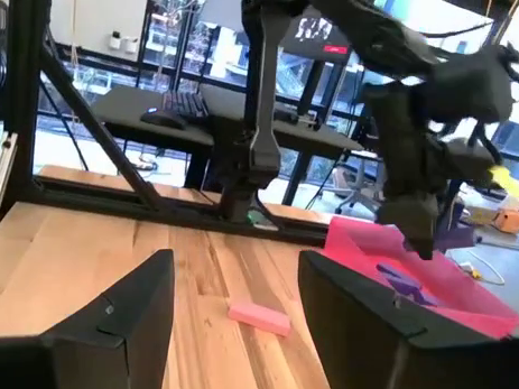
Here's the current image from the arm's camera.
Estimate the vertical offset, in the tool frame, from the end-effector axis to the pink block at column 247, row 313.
down 224 mm

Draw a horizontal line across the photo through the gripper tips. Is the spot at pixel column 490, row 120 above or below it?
above

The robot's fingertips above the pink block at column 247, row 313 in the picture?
yes

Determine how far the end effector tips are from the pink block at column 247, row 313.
351 mm

